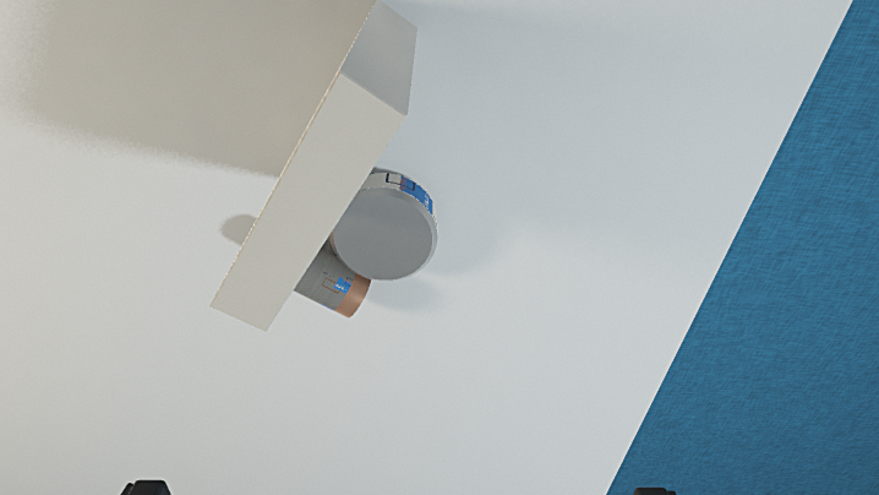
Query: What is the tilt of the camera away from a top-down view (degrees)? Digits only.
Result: 32
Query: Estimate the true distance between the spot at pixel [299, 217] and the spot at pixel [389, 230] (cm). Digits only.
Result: 17
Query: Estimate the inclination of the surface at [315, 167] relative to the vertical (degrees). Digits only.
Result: 90
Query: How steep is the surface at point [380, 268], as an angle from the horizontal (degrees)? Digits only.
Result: 0
